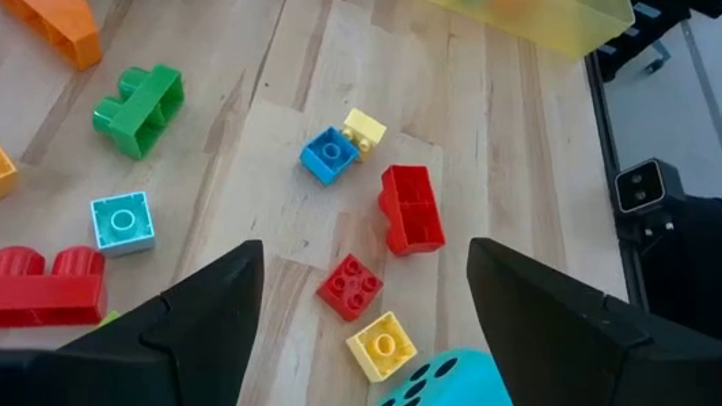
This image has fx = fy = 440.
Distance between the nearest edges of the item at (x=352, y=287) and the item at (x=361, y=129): 3.3 inches
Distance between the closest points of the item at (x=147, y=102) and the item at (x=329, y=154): 3.8 inches
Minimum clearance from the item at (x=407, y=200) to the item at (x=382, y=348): 1.6 inches
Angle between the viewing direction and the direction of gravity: 32°
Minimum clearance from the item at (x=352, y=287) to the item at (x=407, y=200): 0.9 inches
